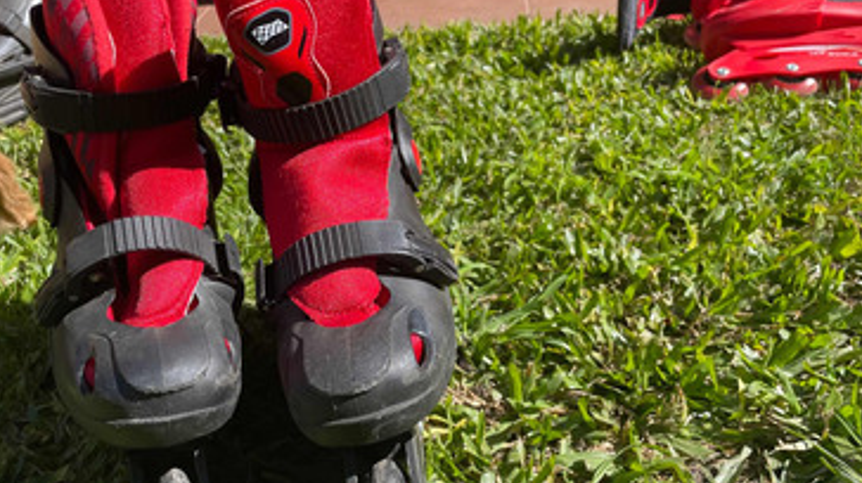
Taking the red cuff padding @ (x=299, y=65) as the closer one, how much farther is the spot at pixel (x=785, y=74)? Depth difference is 0.472 meters.
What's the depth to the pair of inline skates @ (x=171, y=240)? About 0.764 meters.
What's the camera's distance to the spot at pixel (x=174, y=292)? Depth: 0.760 meters.
